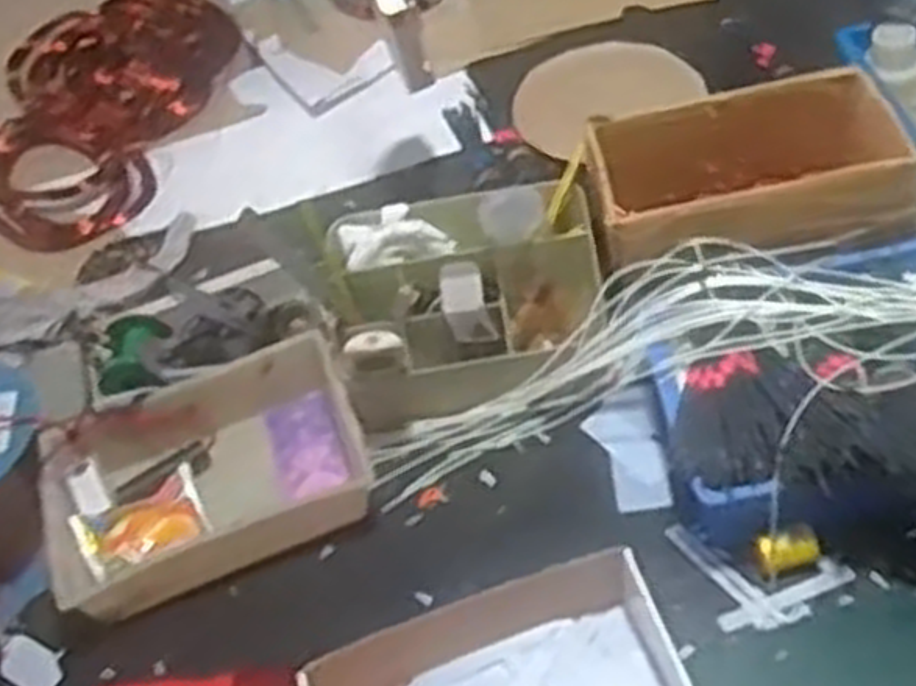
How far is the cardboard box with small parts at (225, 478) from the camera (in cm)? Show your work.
Opposite edges: (42, 541), (359, 422)
True size ≈ 27.2 cm
Size in the image = √((359 − 42)² + (541 − 422)²) = 339 px
Focal length ≈ 1210 px
Distance from the camera = focal length × true size / size in the image = 1210 × 27.2 / 339 = 97.1 cm
